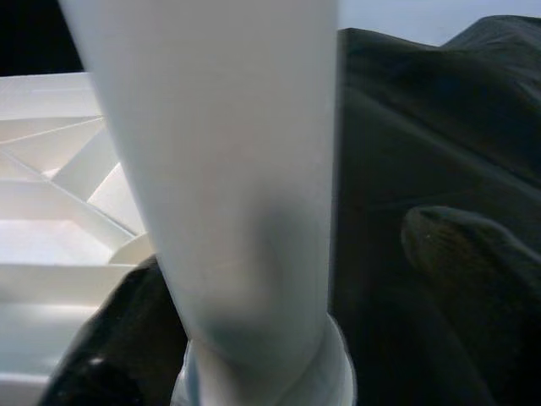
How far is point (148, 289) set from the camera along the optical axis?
69mm

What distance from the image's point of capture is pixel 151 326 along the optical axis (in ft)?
0.221

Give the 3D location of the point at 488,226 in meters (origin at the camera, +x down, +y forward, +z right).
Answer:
(0.006, 0.077, 0.049)

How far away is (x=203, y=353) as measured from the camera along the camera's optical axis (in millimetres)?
74

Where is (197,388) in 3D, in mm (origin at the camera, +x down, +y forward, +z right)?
(40, 73, -16)

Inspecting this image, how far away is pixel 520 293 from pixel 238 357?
56 millimetres

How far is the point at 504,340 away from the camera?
0.064 meters

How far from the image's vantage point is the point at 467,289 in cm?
7.4

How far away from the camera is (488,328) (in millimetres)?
69

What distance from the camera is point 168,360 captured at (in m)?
0.071

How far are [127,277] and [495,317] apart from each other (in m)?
0.076

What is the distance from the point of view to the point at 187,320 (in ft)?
0.232

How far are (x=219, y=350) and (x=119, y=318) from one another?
22 millimetres
